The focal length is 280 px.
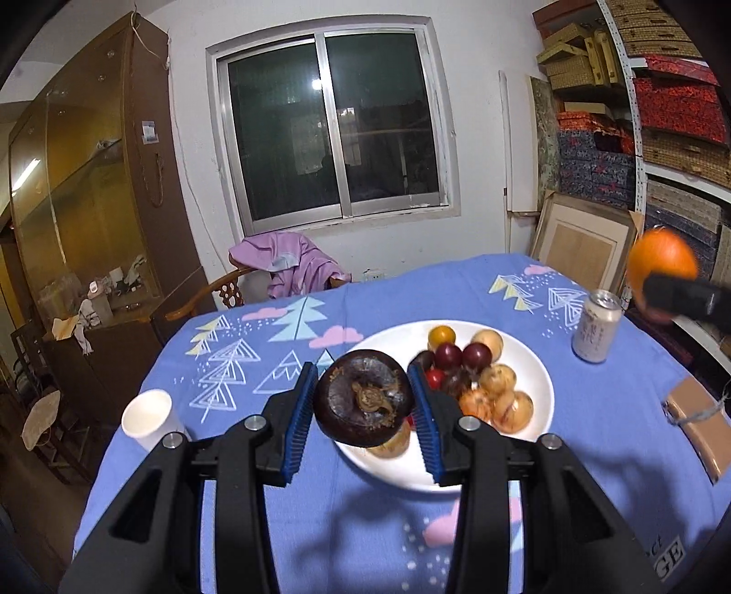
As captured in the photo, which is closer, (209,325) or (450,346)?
(450,346)

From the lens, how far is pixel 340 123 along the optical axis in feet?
3.995

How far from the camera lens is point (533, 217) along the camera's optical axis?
4.464 feet

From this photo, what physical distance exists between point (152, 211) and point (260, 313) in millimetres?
822

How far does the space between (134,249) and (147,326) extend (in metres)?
0.331

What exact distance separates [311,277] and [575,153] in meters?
1.511

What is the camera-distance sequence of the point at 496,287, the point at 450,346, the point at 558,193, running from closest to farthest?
the point at 450,346, the point at 496,287, the point at 558,193

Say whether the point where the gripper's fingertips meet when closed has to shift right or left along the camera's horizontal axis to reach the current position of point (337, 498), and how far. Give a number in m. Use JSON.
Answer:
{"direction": "left", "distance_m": 0.022}

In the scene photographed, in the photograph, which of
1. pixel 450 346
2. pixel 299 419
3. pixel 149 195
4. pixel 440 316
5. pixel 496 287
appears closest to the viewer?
pixel 299 419

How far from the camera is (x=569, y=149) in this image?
41.68 inches

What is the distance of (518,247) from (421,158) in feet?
2.486

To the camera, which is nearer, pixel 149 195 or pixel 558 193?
pixel 149 195

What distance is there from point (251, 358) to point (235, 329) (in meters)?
0.118

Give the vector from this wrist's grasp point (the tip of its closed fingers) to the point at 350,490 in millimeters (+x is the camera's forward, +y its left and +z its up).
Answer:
(91, 10, -144)

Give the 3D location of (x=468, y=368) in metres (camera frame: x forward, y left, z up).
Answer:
(0.304, -0.124, -0.079)

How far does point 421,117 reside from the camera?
1.234m

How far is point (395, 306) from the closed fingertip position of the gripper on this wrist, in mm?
384

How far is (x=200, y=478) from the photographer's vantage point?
63 mm

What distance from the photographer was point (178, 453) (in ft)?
0.191

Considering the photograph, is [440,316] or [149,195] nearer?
[440,316]

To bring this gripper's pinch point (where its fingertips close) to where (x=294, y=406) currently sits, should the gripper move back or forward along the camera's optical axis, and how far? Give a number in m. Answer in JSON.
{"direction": "back", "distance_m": 0.042}

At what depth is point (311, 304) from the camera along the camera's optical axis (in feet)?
1.836

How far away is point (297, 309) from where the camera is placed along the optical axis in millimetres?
545

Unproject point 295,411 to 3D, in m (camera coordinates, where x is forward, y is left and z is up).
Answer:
(0.087, 0.022, -0.037)

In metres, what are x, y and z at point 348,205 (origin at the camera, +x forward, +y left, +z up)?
(1.403, 0.067, 0.494)

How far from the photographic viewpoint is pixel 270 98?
1128 millimetres

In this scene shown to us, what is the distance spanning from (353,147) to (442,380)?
1328 millimetres
